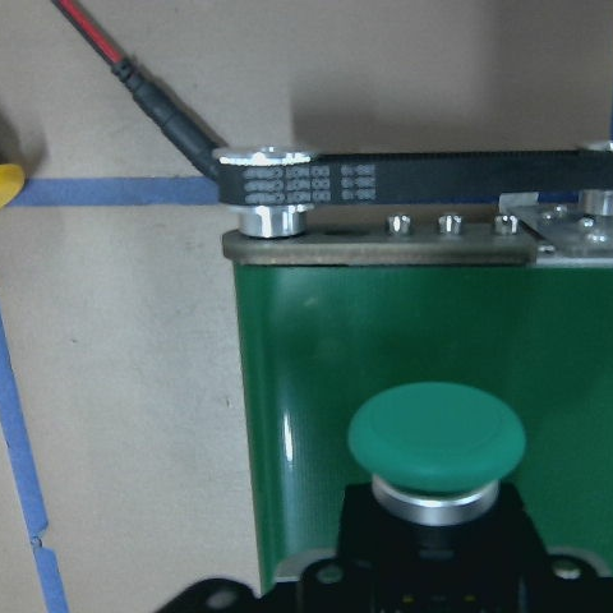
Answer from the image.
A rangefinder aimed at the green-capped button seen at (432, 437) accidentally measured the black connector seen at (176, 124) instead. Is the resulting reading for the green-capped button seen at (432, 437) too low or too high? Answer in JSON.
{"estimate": "too high"}
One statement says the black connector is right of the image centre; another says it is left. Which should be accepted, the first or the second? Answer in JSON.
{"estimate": "the second"}
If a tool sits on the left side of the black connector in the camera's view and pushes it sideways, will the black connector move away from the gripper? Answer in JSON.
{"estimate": "no"}
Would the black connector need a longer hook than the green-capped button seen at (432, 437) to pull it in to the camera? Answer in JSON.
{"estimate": "yes"}
